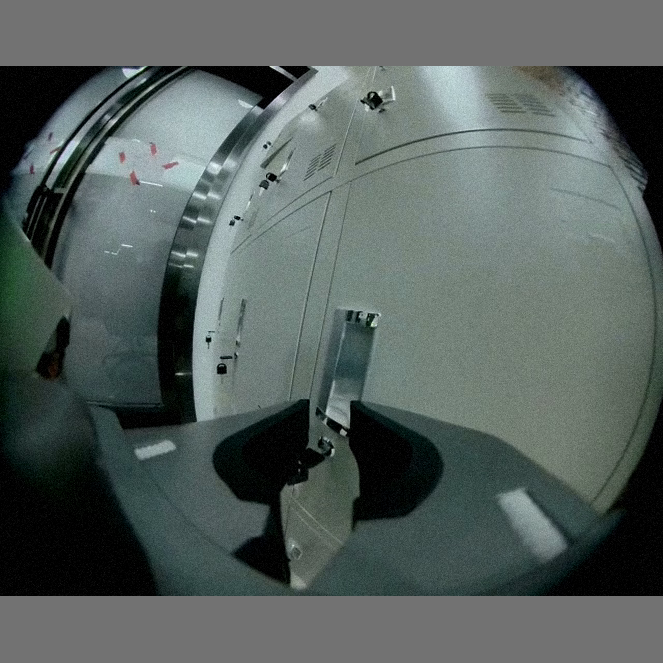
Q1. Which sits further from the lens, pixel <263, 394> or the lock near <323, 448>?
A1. pixel <263, 394>

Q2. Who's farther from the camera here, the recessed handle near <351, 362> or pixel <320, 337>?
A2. pixel <320, 337>

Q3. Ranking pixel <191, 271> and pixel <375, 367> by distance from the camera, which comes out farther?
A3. pixel <191, 271>

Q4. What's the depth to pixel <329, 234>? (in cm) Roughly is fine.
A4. 15 cm

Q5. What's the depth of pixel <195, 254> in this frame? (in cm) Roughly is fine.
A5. 46 cm

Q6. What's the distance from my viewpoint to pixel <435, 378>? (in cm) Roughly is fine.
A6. 8 cm

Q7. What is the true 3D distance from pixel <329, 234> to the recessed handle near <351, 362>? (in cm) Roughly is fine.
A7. 13 cm

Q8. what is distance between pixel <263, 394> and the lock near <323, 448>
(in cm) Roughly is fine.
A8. 14 cm

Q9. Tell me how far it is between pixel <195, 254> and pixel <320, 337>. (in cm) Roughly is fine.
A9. 67 cm

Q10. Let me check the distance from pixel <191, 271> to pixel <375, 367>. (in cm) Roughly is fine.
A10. 72 cm

